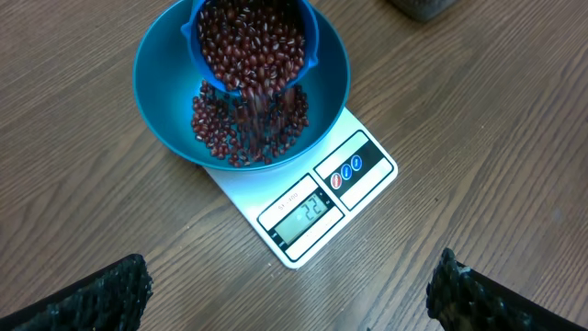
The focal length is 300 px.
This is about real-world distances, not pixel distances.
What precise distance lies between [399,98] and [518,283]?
0.748ft

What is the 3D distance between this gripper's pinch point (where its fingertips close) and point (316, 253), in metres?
0.206

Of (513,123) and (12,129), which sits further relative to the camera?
(513,123)

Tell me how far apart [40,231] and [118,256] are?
79 millimetres

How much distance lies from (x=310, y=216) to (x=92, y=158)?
0.764 feet

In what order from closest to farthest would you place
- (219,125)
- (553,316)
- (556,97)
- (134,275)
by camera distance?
(553,316) < (134,275) < (219,125) < (556,97)

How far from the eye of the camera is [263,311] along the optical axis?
275mm

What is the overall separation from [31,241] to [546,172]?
540 mm

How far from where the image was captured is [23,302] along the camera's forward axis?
0.265 m

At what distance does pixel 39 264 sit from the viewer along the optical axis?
0.274 metres

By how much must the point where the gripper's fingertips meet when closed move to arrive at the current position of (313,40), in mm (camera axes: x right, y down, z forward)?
(13, -115, 98)

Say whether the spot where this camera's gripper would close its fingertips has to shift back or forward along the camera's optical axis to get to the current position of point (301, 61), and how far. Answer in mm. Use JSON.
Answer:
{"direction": "forward", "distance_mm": 102}

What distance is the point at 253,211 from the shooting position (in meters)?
0.283

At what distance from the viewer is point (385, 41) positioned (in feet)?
1.218

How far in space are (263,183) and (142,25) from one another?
0.251 meters

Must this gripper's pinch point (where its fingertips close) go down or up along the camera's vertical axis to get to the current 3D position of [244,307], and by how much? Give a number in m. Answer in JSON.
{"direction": "down", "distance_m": 0.097}

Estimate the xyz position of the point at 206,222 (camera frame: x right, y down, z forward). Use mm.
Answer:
(-88, 56, 294)

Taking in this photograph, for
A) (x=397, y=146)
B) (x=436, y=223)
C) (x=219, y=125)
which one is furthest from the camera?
(x=397, y=146)

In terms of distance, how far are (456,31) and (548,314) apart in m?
0.412

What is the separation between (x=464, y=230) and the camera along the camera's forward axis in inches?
12.14

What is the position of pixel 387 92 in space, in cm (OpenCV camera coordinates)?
(10.7, -8.7, 35.0)

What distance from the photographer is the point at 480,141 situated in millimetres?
339

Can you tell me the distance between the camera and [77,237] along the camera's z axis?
28.3cm

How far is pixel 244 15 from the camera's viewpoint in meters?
0.189

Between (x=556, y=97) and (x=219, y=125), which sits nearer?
(x=219, y=125)

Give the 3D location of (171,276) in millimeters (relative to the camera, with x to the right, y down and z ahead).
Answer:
(-117, 103, 278)
